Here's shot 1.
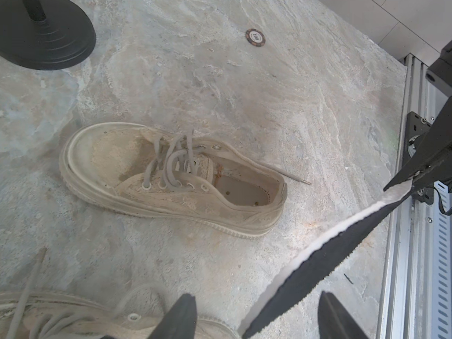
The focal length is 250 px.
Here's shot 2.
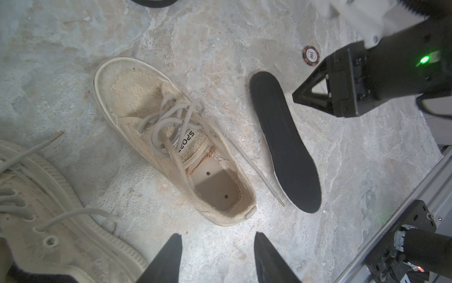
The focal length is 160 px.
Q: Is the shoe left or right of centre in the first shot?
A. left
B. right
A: A
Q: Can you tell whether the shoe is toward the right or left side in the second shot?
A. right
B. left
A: B
